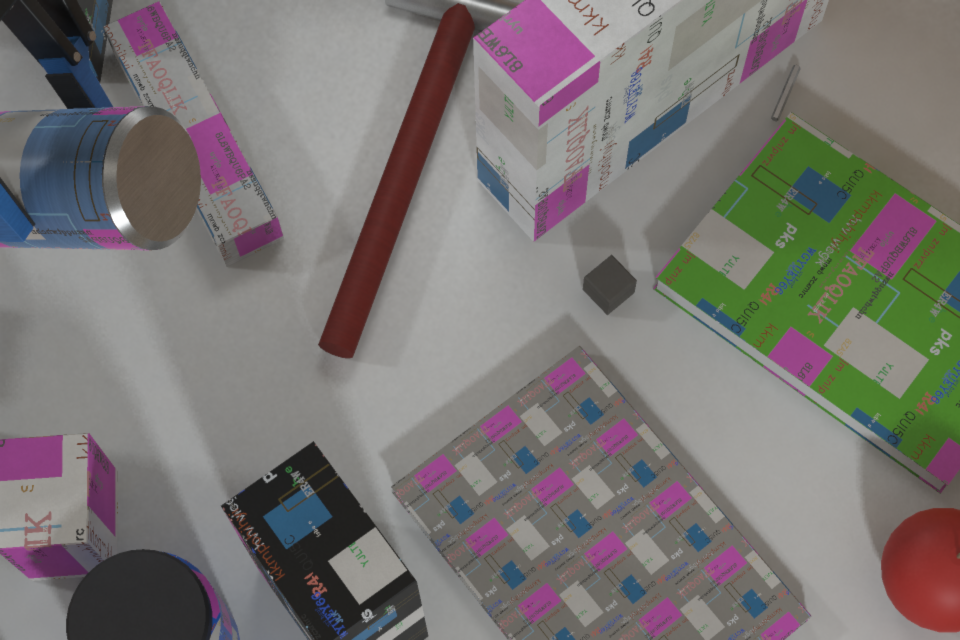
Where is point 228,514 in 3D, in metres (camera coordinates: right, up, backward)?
(-0.138, -0.107, -0.951)

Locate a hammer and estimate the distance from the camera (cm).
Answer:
[405,162], 117.8 cm

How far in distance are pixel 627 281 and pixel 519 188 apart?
95 millimetres

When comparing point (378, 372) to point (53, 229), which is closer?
point (53, 229)

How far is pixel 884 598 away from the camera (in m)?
1.093

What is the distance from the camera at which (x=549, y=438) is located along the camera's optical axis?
3.664ft

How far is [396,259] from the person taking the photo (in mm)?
1180

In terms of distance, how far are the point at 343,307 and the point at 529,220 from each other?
13.7 centimetres

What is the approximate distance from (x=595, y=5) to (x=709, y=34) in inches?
4.35

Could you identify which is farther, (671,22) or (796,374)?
(796,374)

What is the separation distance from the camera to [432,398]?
1144mm

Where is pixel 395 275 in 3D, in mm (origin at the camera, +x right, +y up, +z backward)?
(-57, 30, -1176)

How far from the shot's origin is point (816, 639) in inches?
42.68

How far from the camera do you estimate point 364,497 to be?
44.11 inches

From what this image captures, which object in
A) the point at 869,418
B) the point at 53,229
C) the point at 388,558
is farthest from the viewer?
the point at 869,418

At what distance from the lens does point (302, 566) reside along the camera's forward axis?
94.1cm

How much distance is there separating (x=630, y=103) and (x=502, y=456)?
24.0 centimetres

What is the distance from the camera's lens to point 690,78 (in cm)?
114.3
